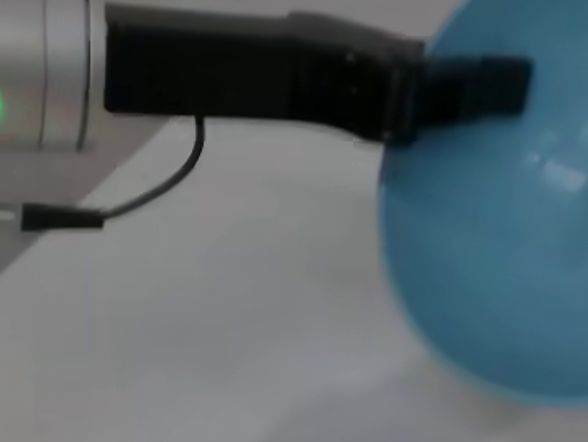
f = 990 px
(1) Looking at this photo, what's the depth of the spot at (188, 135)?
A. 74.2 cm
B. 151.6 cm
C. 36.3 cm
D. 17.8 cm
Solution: A.
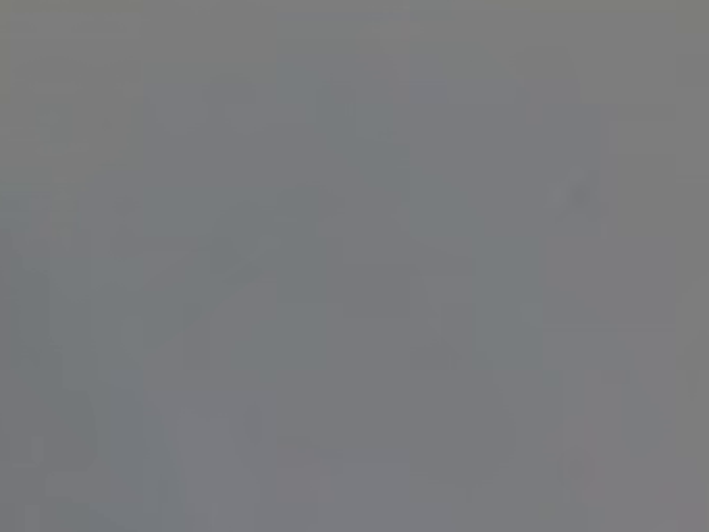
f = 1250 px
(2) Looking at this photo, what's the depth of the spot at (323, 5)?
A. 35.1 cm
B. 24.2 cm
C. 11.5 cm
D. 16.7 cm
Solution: A.
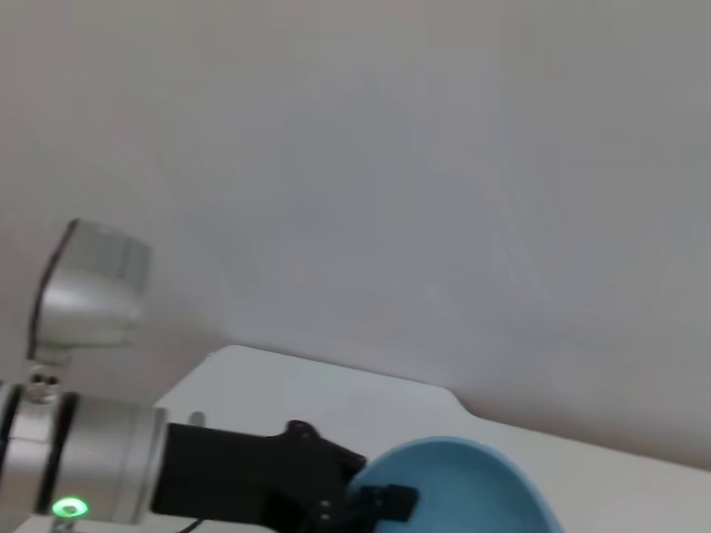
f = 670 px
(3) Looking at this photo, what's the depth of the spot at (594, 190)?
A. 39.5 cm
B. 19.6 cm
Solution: A.
